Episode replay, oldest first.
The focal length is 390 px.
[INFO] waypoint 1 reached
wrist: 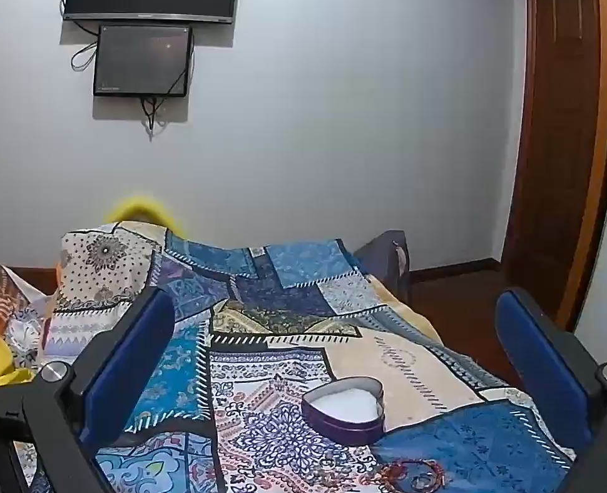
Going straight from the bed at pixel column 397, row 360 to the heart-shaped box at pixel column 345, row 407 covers 0.5 feet.
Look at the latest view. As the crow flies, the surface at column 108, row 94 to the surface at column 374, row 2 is 4.2 feet.
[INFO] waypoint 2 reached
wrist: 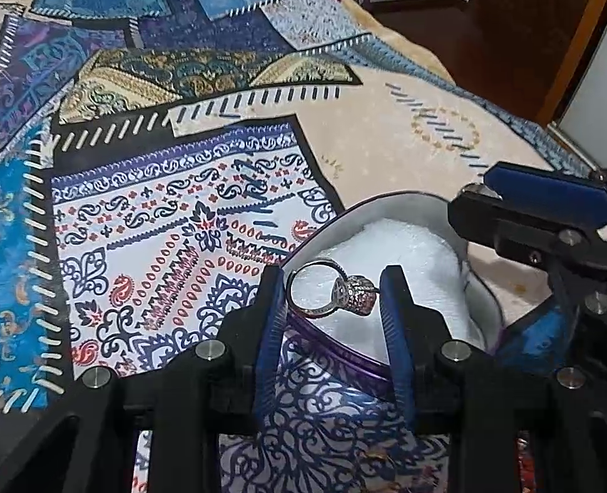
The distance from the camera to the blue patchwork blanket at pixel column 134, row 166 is 0.7 feet.
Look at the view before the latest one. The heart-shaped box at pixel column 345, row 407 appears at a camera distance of 1.4 feet.
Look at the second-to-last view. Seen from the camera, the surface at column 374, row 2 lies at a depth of 5.0 feet.
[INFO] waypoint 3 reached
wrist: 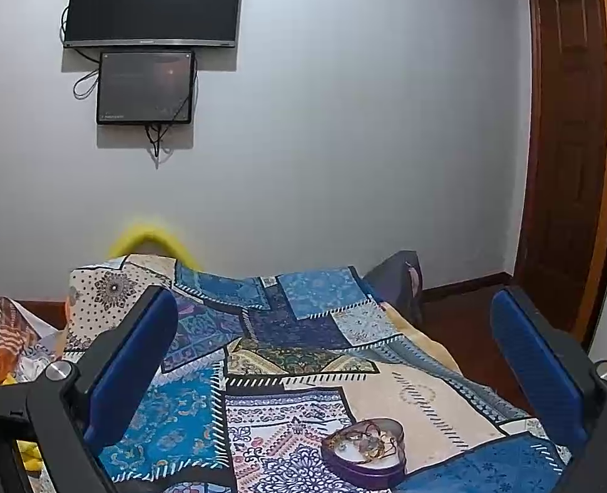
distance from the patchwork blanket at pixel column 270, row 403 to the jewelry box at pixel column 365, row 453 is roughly 0.5 feet
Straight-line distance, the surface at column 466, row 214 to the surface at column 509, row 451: 6.1 feet.
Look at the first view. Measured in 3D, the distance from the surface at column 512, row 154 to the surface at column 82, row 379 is 8.1 feet.
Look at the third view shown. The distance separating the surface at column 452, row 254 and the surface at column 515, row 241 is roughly 1.6 feet.
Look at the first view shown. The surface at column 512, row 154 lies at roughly 6.8 feet from the camera.
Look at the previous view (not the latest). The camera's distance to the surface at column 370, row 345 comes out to 0.5 feet.
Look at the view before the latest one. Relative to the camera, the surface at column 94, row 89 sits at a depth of 0.8 feet.
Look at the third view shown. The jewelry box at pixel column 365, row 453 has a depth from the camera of 1.3 feet.
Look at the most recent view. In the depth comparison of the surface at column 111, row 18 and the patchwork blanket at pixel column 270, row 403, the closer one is the patchwork blanket at pixel column 270, row 403.
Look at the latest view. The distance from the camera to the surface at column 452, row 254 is 6.9 feet.
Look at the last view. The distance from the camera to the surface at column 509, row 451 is 1.2 feet.
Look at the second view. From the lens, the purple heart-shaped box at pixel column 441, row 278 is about 0.6 feet away.
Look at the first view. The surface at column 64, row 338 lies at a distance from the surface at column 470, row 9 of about 7.5 feet.
